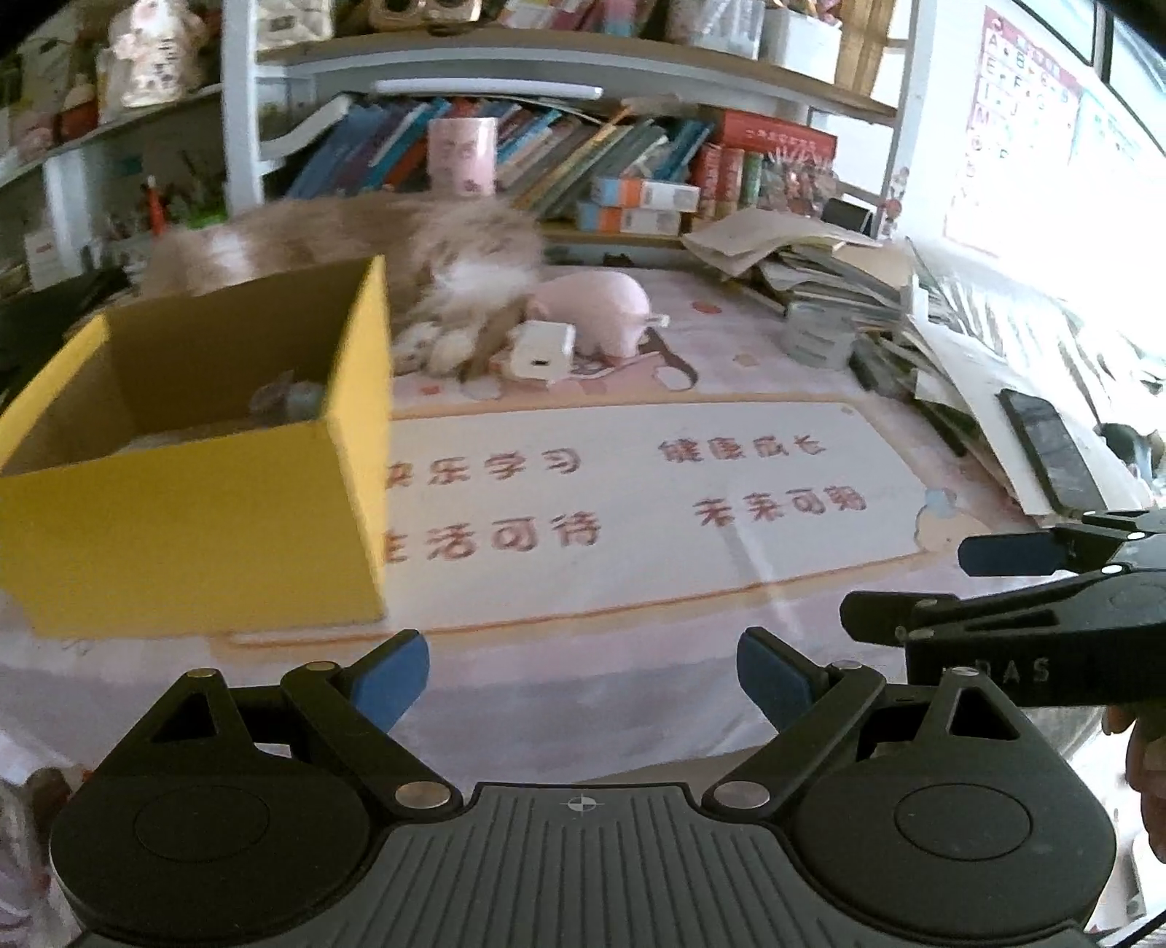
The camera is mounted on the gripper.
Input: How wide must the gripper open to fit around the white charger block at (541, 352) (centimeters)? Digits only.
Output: 4.7
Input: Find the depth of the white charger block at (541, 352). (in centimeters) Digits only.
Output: 40.3
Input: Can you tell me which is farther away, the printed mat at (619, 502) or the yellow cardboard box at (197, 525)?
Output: printed mat
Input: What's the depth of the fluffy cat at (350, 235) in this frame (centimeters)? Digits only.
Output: 45.4
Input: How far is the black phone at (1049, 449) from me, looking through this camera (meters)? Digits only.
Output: 0.365
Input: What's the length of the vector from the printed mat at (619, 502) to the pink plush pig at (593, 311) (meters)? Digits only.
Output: 0.194
